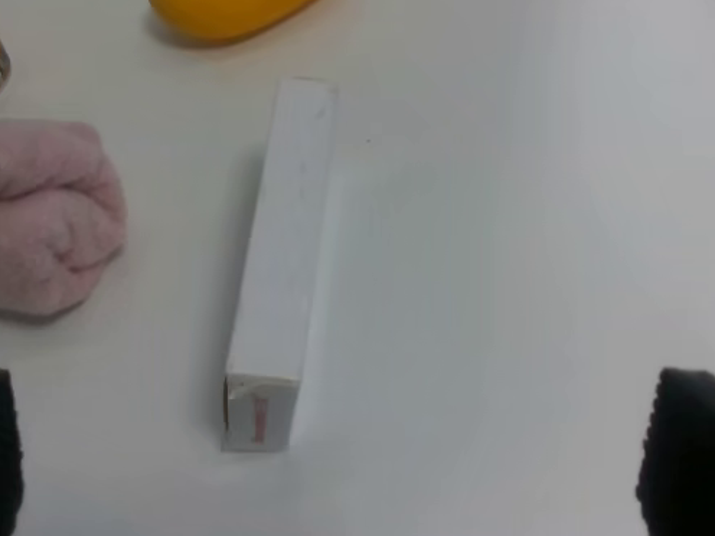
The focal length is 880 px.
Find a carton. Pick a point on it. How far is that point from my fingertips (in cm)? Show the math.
Where the fingertips would meet: at (333, 434), depth ≈ 12.0 cm
Carton: at (286, 249), depth ≈ 36.0 cm
Forward = object depth - fingertip depth = 36.0 - 12.0 = 24.0 cm
Right of the fingertips ≈ -1.5 cm
Down from the fingertips ≈ -1.6 cm
Distance = √(forward² + right² + down²) = √(24.0² + (-1.5)² + (-1.6)²) = 24.1 cm
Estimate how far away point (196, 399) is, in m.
0.407
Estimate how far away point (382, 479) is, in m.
0.372
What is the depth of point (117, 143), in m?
0.514
